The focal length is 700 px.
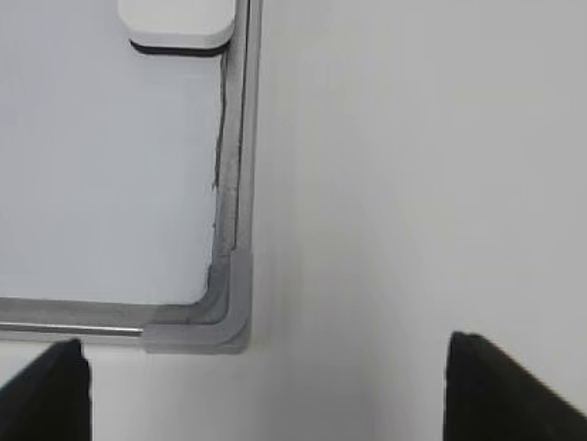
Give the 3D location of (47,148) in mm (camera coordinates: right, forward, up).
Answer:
(-122, 345, 36)

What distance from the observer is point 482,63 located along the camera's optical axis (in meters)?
0.40

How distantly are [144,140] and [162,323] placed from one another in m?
0.10

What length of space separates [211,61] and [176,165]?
0.211ft

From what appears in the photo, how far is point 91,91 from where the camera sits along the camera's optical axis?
1.187 feet

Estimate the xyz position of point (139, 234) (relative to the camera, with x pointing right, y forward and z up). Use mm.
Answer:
(-73, 328, -6)

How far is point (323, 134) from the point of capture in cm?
37.0

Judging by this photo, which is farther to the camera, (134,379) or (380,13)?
(380,13)

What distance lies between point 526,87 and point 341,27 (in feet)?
0.35

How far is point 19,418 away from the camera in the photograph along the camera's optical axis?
88mm

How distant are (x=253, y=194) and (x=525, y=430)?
0.871ft

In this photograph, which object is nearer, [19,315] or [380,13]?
[19,315]

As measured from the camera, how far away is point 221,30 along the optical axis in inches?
14.20

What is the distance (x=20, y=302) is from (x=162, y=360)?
0.225 ft

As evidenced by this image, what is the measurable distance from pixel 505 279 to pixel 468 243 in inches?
0.96

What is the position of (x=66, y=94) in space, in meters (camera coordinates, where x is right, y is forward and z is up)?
(-0.117, 0.360, 0.065)

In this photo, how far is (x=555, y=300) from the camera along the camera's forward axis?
0.34 meters

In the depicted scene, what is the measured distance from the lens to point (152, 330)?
0.992 feet

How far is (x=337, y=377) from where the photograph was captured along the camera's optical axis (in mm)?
314

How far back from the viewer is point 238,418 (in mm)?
302

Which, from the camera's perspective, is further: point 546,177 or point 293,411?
point 546,177
